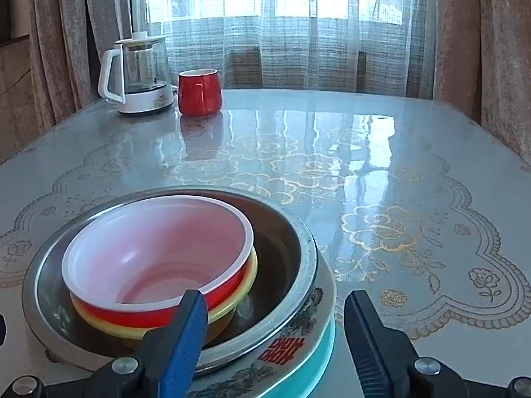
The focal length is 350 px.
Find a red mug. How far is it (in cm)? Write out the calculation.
Pixel: (200, 92)
Edge pixels: (177, 94), (221, 92)
Apparent size = sqrt((221 - 177)^2 + (94 - 92)^2) = 44 px
Actual size: about 8.8 cm
Depth = focal length * actual size / apparent size = 350 * 8.8 / 44 = 70.0 cm
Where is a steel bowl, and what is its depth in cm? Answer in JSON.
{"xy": [289, 257], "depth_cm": 20.8}
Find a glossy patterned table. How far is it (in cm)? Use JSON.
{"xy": [483, 251], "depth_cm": 31.5}
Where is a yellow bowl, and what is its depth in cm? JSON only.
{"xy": [246, 285], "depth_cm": 18.1}
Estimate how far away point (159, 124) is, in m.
0.657
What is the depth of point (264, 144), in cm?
55.6
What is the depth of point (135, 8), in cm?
102.2
